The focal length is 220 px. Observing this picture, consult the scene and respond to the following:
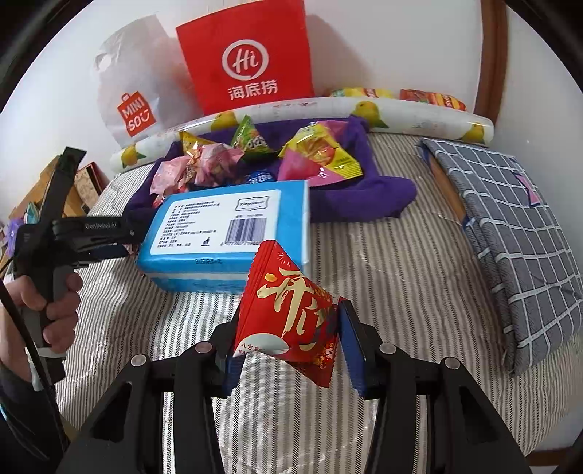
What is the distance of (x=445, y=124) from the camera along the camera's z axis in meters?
0.31

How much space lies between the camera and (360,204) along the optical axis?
0.699ft

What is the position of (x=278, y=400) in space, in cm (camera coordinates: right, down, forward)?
(-1.4, 11.6, 14.3)

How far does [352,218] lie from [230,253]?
13.2 cm

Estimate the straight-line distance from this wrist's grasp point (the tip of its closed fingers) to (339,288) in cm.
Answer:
7.5

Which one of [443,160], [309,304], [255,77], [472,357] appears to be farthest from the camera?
[255,77]

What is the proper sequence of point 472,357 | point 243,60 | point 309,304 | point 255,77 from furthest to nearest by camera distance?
point 255,77 → point 243,60 → point 472,357 → point 309,304

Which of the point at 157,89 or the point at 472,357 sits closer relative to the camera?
the point at 472,357

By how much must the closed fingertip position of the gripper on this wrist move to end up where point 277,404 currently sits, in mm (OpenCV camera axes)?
(-16, 82, 11)

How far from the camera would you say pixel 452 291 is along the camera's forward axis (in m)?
0.18

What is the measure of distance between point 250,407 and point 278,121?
1.294 feet

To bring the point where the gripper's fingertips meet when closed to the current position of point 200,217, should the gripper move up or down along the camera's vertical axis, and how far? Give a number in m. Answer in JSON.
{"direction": "up", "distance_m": 0.063}

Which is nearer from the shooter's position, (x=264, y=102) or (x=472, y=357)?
(x=472, y=357)

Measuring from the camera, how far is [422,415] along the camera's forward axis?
117 mm

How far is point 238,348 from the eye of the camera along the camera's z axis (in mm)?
74

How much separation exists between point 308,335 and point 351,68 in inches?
21.31

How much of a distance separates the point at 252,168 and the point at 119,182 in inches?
14.45

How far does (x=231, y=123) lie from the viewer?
1.117 ft

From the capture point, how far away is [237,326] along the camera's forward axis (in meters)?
0.08

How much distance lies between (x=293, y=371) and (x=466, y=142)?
0.50 metres

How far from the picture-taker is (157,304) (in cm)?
20.4

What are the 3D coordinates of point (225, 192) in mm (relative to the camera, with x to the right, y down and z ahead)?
(-65, -51, 196)

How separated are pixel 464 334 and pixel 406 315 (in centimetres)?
6.3

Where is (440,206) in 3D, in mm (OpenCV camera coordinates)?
(184, -53, 240)

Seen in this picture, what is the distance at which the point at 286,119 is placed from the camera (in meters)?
0.34

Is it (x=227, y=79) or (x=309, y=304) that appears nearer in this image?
(x=309, y=304)

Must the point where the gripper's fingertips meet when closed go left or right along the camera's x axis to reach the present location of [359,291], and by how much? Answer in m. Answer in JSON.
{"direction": "right", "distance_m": 0.055}
